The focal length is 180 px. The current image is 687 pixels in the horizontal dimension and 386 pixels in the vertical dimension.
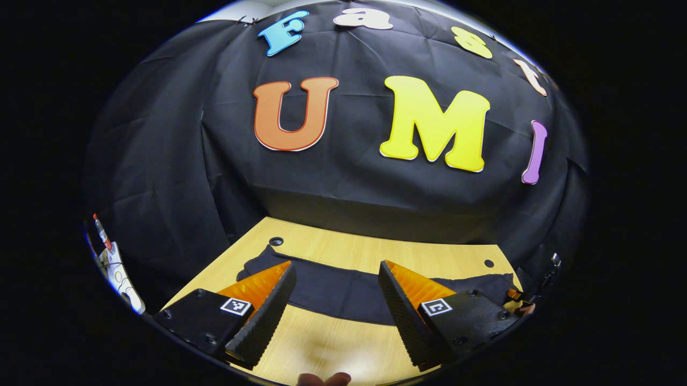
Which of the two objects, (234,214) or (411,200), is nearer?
(411,200)

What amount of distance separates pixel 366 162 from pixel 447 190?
0.28 m

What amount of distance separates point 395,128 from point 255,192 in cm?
57.7

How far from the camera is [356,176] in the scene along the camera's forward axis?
528 mm

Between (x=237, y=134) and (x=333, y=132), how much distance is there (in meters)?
0.39

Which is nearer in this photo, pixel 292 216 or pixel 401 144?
pixel 401 144

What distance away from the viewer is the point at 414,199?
1.703 ft

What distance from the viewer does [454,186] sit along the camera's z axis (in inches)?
18.46

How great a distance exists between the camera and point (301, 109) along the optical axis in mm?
483

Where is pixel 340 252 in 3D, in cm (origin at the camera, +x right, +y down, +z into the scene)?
(-0.9, 21.9, 56.0)

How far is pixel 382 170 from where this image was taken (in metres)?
0.51

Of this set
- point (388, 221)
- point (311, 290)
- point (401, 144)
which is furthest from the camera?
point (388, 221)

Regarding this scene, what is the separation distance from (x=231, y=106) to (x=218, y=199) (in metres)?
0.47

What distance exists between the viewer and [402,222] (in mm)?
575

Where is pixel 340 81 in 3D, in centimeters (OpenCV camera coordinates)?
(-0.8, -41.5, 42.8)

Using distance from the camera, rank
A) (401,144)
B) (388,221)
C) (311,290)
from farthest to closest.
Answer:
1. (388,221)
2. (401,144)
3. (311,290)

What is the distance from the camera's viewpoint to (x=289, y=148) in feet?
1.75

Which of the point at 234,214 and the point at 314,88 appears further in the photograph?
the point at 234,214

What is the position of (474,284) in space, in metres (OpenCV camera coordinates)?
(0.417, 0.316, 0.352)

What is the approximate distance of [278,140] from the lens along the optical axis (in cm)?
53.0

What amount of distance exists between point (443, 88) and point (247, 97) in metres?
0.70

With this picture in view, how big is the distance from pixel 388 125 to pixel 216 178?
2.420 feet

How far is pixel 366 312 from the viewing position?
315 mm
